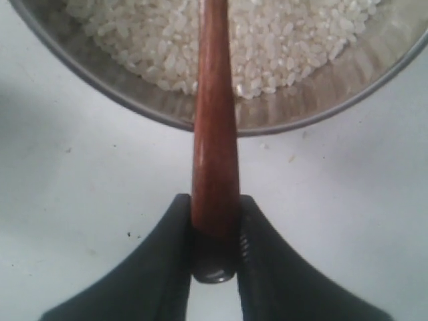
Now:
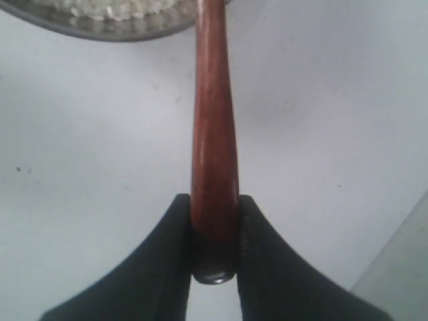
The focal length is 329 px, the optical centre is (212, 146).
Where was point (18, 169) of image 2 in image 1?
[128, 235]
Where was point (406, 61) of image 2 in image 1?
out of view
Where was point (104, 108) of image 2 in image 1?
hidden
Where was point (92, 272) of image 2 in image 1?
out of view
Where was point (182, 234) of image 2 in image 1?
on the gripper
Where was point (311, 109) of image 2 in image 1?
out of view
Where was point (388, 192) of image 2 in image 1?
out of view
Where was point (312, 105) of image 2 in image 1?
out of view
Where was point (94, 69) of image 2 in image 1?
hidden
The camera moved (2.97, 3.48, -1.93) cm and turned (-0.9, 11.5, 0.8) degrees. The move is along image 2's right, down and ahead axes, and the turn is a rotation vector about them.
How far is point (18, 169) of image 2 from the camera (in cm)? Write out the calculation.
Same point in image 1: (128, 235)
Lens distortion: small
Corrected for the turn = (128, 235) rotated by (0.9, -11.5, -0.8) degrees = (55, 238)
Parallax in y = 238 − 169 = 69 px
Pixels from centre = 238 − 146 = 92 px
Depth = (focal length × move down − pixels from centre × move ahead) / parallax = (329 × 3.48 − 92 × (-1.93)) / 69 = (1144.92 − (-177.56)) / 69 = 1322.48 / 69 = 19.2 cm
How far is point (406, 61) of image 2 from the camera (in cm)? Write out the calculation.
Same point in image 1: out of view, so can't triangulate
Depth ≈ 27.9 cm
